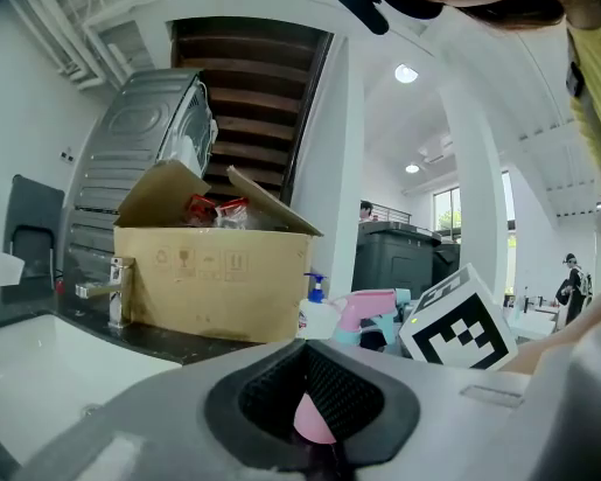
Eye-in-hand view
(1) Estimate the camera's range to the spray bottle near (375, 308). Tell me briefly.
Solution: Maybe 168 mm.
(2) Give the depth of the point at (339, 131) relative to the camera. Tell me briefly.
Solution: Estimated at 846 mm.
(3) Which is further off, the point at (364, 239) or the point at (242, 308)? Answer in a sentence.
Solution: The point at (364, 239) sits farther back.
(4) If I'm looking through this camera, how far away is the point at (217, 285)? Answer in a sentence.
Solution: I'd estimate 367 mm.
(5) Please report how much more distance separates the camera from the point at (417, 197) than from the point at (148, 258). Tell me briefly.
Solution: Something like 6720 mm.
(6) Camera distance of the point at (230, 295)? Tell me briefly.
Solution: Looks like 374 mm.
